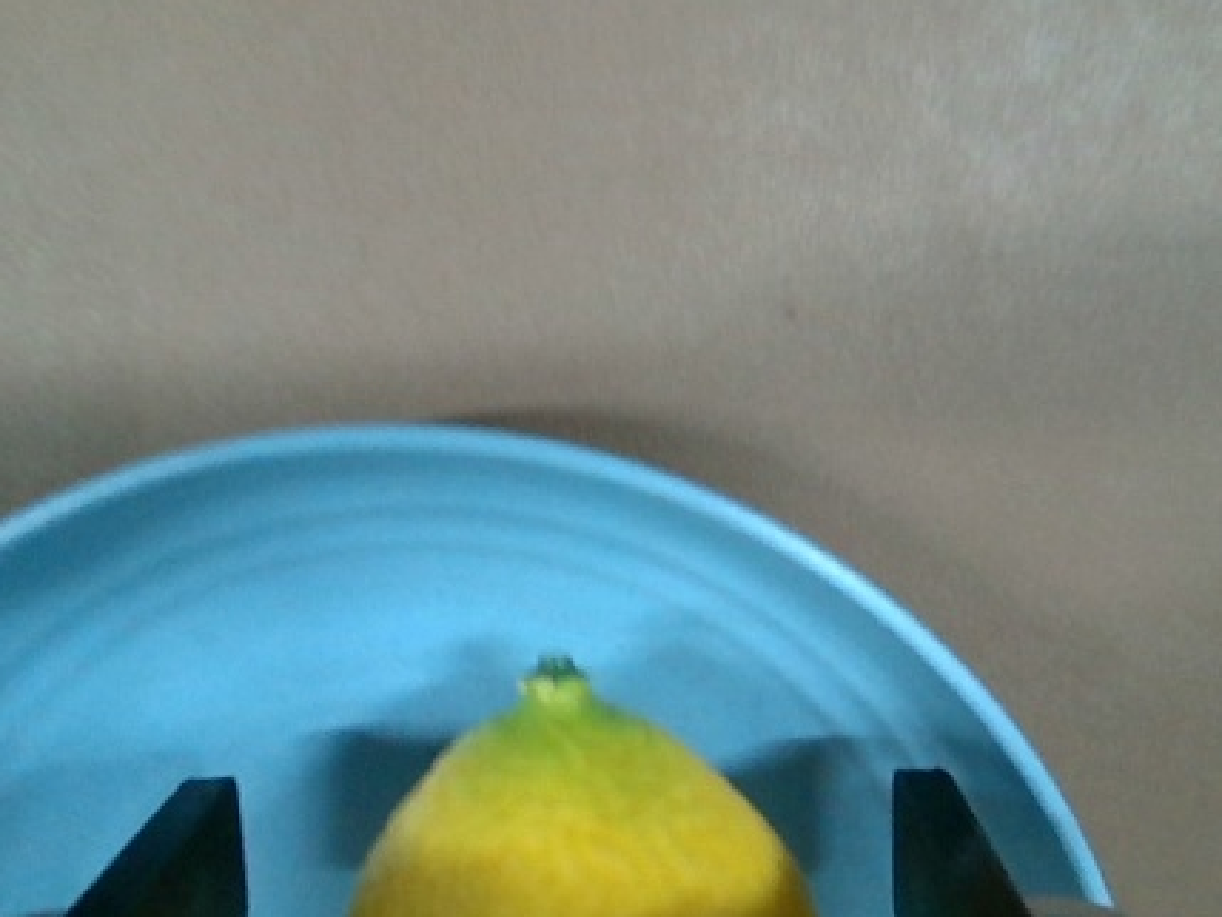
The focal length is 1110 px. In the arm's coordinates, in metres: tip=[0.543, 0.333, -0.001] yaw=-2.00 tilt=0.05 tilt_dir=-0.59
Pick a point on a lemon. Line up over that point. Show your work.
Lemon: pixel (585, 878)
Where the gripper would land: (571, 787)
Offset right in the image ≈ 0.004 m
Offset up in the image ≈ 0.011 m (measured in the arm's xy plane; from this camera angle, the point appears below the landing spot)
Image right, in the arm's axes = (cos(yaw), sin(yaw)) = (cos(-2.00), sin(-2.00)) = (-0.416, -0.909)
Image up, in the arm's axes = (-sin(yaw), cos(yaw)) = (0.909, -0.416)
Move = offset right * image right + offset up * image up = 0.004 * (-0.416, -0.909) + 0.011 * (0.909, -0.416) = (0.008, -0.008) m
Target = tip + move = (0.543, 0.333) + (0.008, -0.008) = (0.551, 0.325) m
Length of the move = sqrt(0.008^2 + (-0.008)^2) = 0.011 m
Lined up before moving (within 0.02 m)? 0.011 < 0.02, so yes
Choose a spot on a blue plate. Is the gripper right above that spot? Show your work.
Blue plate: pixel (72, 670)
Where the gripper would land: (571, 787)
Offset right in the image ≈ -0.068 m
Offset up in the image ≈ 0.022 m
Image right, in the arm's axes = (cos(yaw), sin(yaw)) = (cos(-2.00), sin(-2.00)) = (-0.416, -0.909)
Image up, in the arm's axes = (-sin(yaw), cos(yaw)) = (0.909, -0.416)
Move = offset right * image right + offset up * image up = -0.068 * (-0.416, -0.909) + 0.022 * (0.909, -0.416) = (0.048, 0.053) m
Target = tip + move = (0.543, 0.333) + (0.048, 0.053) = (0.591, 0.386) m
Length of the move = sqrt(0.048^2 + 0.053^2) = 0.072 m
Lined up (within 0.02 m)? 0.072 >= 0.02, so no
